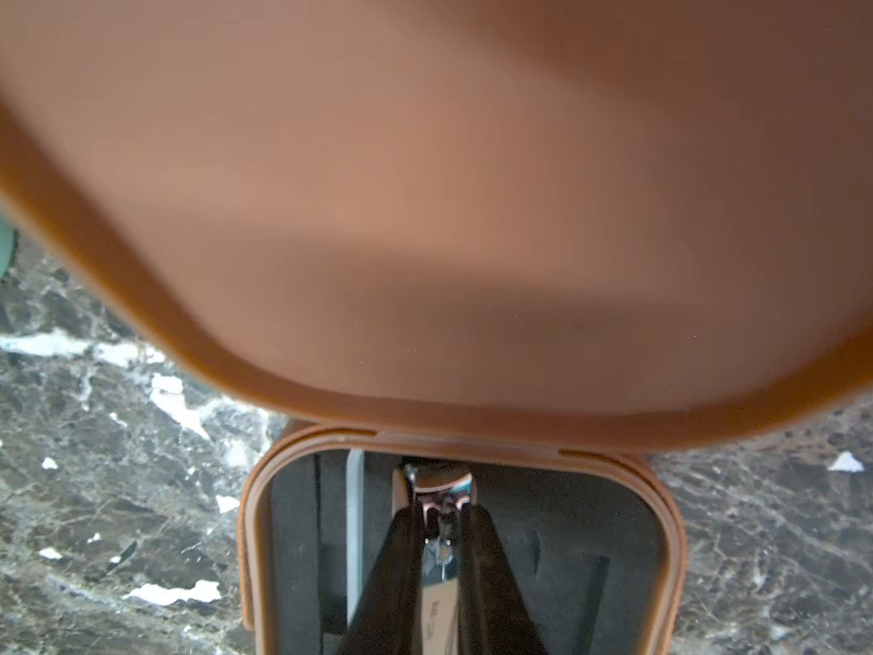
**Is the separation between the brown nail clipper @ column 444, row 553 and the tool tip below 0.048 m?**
Yes.

